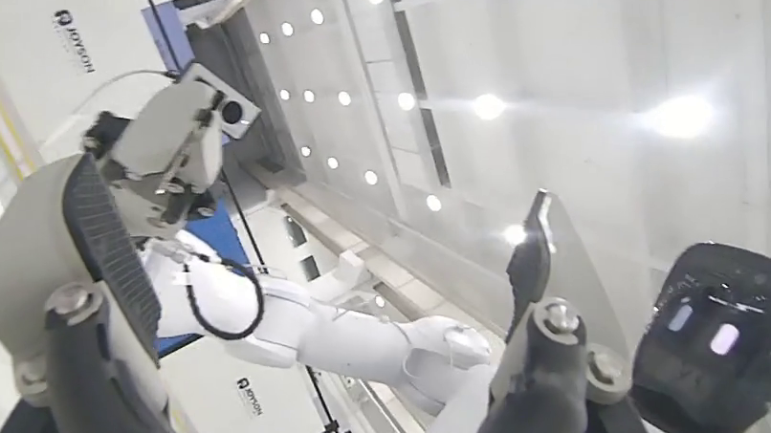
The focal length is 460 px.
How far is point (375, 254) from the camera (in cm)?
1146.4
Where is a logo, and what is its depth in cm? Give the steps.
Pixel: (69, 34)
Edges: (59, 11), (86, 73)
Apparent size = √((86 − 59)² + (73 − 11)²) = 68 px
Physical size ≈ 38.4 cm
Distance from the camera = focal length × physical size / apparent size = 460 × 38.4 / 68 = 259.8 cm
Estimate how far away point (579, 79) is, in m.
7.999
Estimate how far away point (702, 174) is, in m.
7.027
